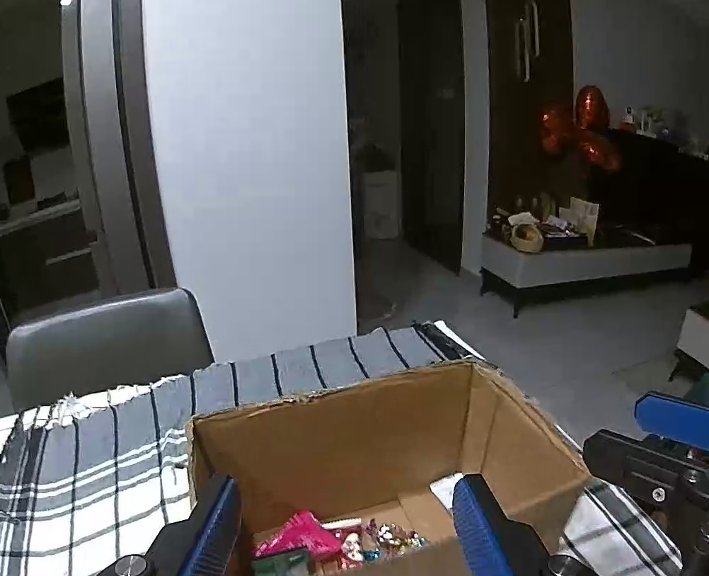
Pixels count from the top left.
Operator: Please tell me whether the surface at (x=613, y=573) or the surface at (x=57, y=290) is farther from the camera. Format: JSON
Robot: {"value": "surface at (x=57, y=290)"}
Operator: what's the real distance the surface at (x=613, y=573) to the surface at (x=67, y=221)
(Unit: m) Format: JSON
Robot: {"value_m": 3.44}
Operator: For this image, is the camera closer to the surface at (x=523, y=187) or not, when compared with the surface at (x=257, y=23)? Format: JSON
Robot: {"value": false}
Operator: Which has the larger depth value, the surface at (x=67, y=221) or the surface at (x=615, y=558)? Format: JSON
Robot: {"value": "surface at (x=67, y=221)"}
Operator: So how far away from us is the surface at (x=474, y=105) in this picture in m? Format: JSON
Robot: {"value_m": 2.42}
